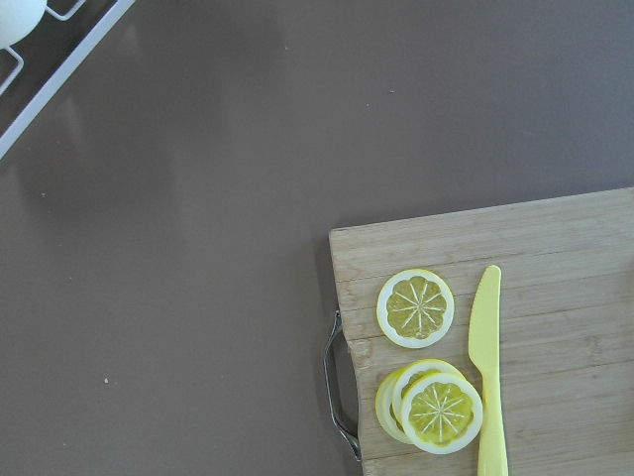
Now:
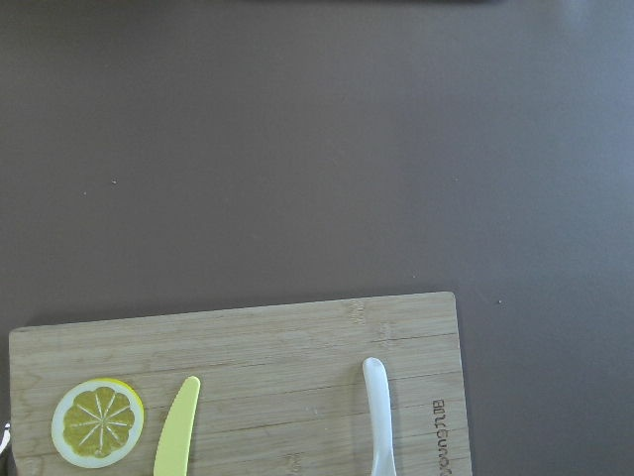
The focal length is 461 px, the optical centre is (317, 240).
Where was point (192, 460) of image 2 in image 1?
[500, 342]
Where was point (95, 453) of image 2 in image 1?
[416, 335]
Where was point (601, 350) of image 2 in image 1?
out of view
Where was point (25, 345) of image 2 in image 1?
[344, 242]
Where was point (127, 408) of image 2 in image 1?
[438, 294]
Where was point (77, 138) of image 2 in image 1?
[356, 53]
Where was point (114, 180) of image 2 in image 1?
[393, 90]
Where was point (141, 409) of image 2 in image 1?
[450, 295]
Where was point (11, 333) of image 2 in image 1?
[331, 232]
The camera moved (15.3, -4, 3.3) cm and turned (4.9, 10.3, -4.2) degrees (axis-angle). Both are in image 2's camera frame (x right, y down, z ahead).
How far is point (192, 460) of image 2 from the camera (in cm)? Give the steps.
Match in image 1: (500, 342)
Lens distortion: small
Corrected for the turn = (500, 342) rotated by (-4.9, -10.3, 4.2) degrees = (404, 388)
Disparity in x = 404 - 192 = 212 px
Pixels from centre = 404 - 317 = 87 px
Depth = (focal length · move right - pixels from centre · move ahead) / disparity = (461 · 15.3 - 87 · 3.3) / 212 = (7053.3 - 287.1) / 212 = 6766.2 / 212 = 31.9 cm
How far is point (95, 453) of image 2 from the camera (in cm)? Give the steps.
Match in image 1: (416, 335)
Lens distortion: small
Corrected for the turn = (416, 335) rotated by (-4.9, -10.3, 4.2) degrees = (324, 379)
Disparity in x = 324 - 95 = 229 px
Pixels from centre = 324 - 317 = 7 px
Depth = (focal length · move right - pixels from centre · move ahead) / disparity = (461 · 15.3 - 7 · 3.3) / 229 = (7053.3 - 23.1) / 229 = 7030.2 / 229 = 30.7 cm
